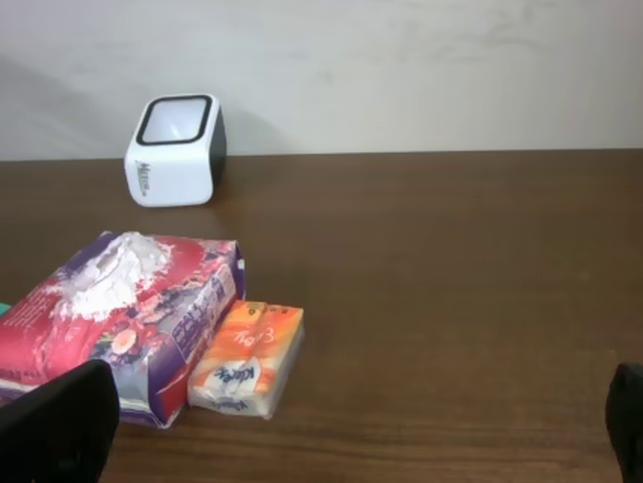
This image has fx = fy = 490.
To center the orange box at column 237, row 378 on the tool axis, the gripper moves 7.1 cm to the left and 13.8 cm down.
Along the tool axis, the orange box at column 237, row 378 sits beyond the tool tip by 14.7 cm.
